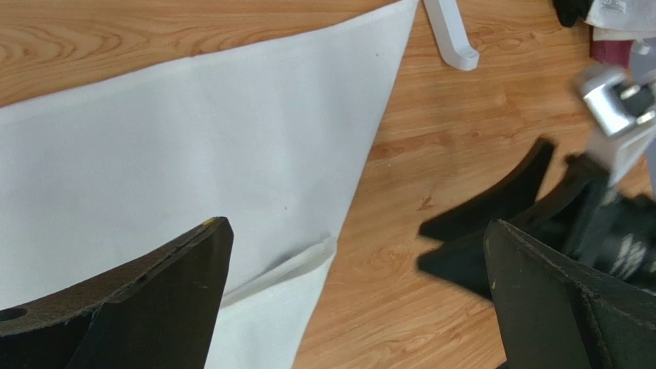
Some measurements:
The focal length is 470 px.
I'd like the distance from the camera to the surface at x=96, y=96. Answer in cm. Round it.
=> 32cm.
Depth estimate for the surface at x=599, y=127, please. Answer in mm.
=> Somewhere near 274mm.
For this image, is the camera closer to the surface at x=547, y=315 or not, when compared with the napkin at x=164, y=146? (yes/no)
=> Yes
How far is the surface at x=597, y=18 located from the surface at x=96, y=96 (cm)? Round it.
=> Somewhere around 62cm.
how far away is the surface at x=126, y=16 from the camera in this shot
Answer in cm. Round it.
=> That's 33cm.
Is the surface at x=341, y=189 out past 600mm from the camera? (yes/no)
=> No
